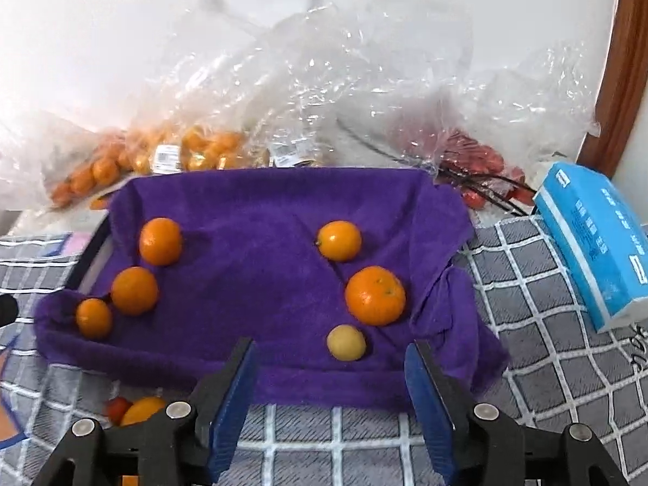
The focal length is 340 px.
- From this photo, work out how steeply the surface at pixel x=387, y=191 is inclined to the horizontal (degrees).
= 37
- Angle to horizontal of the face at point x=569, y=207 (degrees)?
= 83
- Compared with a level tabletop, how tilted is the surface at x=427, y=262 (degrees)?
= 46
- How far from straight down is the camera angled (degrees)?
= 43
